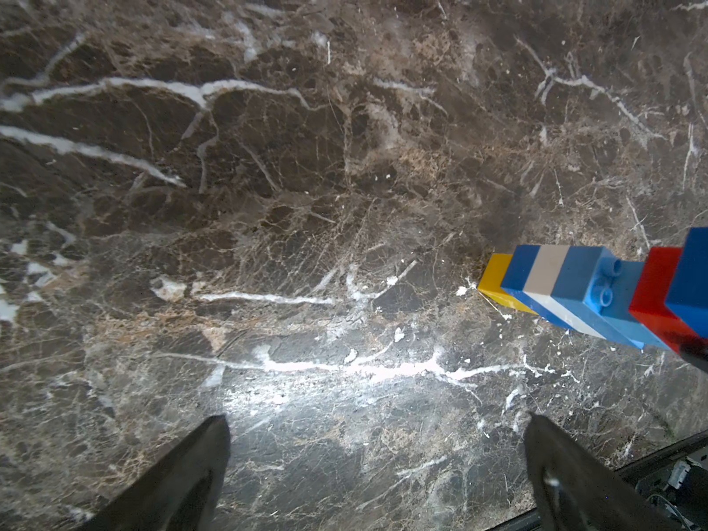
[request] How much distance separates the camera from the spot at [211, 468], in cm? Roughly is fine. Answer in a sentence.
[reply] Along the camera's viewing axis, the spot at [211, 468] is 9 centimeters out.
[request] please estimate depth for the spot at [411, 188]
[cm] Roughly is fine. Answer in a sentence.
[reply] In this image, the depth of the spot at [411, 188] is roughly 22 centimeters.
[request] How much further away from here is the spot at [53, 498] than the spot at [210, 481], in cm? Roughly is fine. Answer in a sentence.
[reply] Taking the spot at [210, 481] as the reference, the spot at [53, 498] is farther away by 8 centimeters.
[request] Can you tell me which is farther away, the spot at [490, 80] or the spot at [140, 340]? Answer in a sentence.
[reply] Of the spot at [490, 80] and the spot at [140, 340], the one with the larger depth is the spot at [490, 80].
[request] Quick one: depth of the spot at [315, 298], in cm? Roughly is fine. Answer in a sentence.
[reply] Seen from the camera, the spot at [315, 298] lies at a depth of 20 centimeters.
